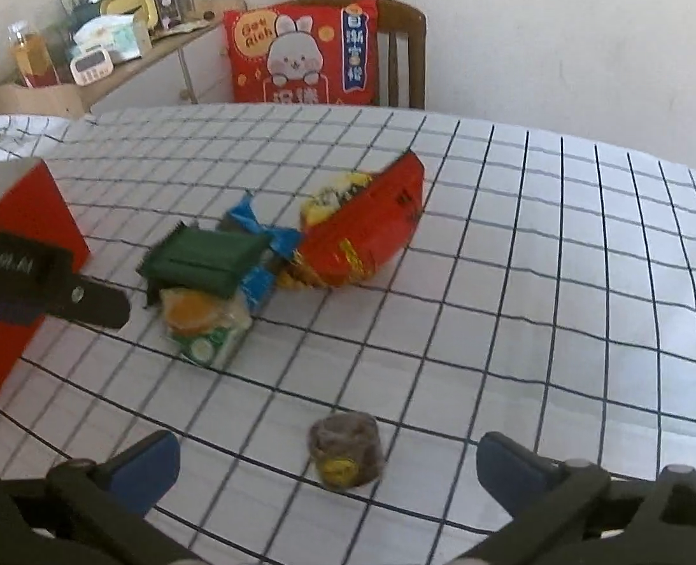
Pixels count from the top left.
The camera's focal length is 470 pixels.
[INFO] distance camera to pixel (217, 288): 279 millimeters
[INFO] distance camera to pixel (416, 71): 995 millimeters
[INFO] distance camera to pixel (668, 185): 392 millimeters
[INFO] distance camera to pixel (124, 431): 259 millimeters
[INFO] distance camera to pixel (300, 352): 291 millimeters
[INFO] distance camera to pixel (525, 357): 271 millimeters
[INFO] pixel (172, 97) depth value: 895 millimeters
